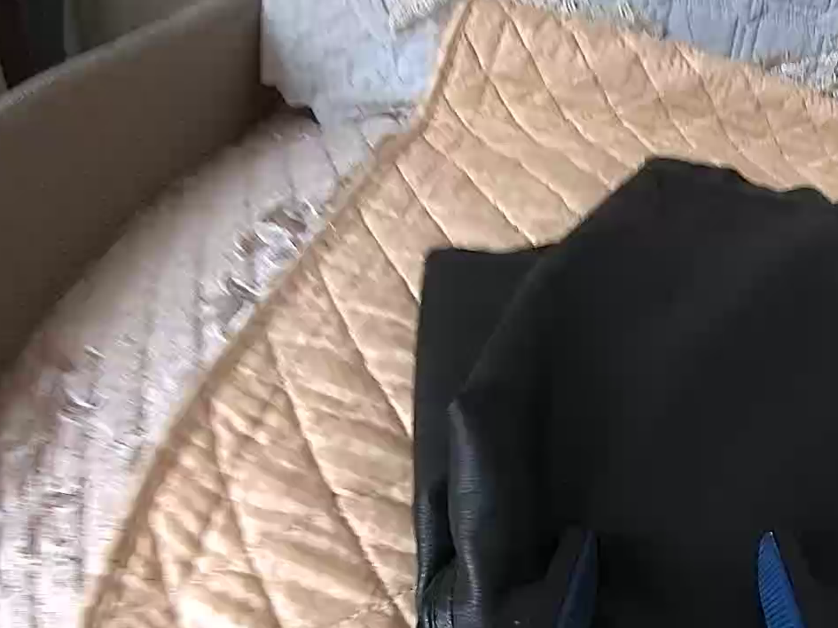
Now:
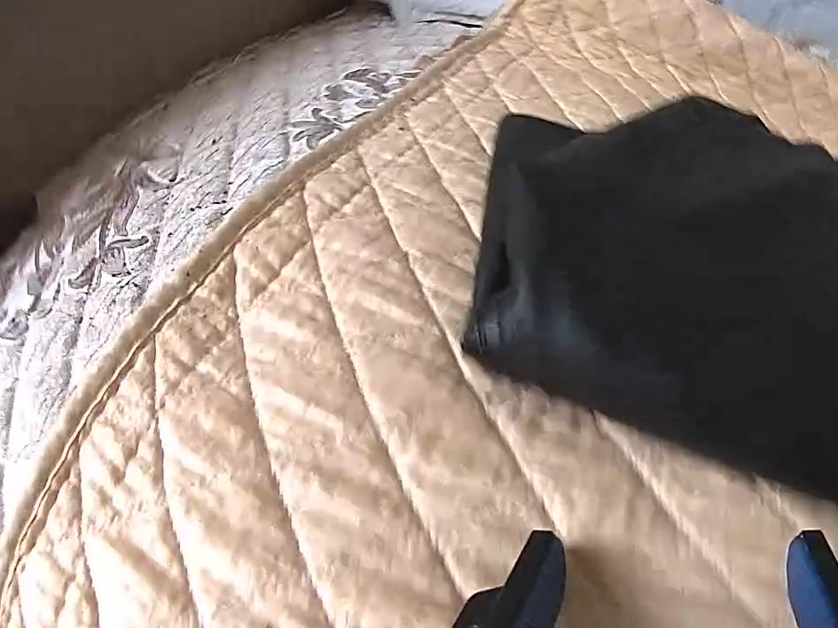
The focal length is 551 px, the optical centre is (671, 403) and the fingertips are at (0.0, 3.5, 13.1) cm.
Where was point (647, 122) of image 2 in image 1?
[610, 212]
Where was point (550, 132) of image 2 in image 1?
[484, 266]
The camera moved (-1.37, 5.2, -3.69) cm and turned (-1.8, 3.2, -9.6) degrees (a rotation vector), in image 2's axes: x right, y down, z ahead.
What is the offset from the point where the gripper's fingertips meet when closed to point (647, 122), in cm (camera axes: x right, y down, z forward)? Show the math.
Same point in image 1: (610, 212)
Lens distortion: too large to triangulate
Depth by eye ≈ 23.1 cm
Right of the camera ≈ -1.1 cm
Down from the camera ≈ -13.0 cm
Offset = (right, down, depth) - fingertips = (-1.1, -13.0, 23.1) - (0.0, 3.5, 13.1) = (-1.1, -16.5, 10.0) cm
If I closed now, would that point be between the fingertips? no
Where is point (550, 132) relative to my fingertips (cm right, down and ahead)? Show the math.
Same point in image 1: (484, 266)
Lens distortion: too large to triangulate
Depth by eye ≈ 21.6 cm
Right of the camera ≈ -5.3 cm
Down from the camera ≈ -11.8 cm
Offset = (right, down, depth) - fingertips = (-5.3, -11.8, 21.6) - (0.0, 3.5, 13.1) = (-5.3, -15.3, 8.5) cm
If I closed now, would that point be between the fingertips? no
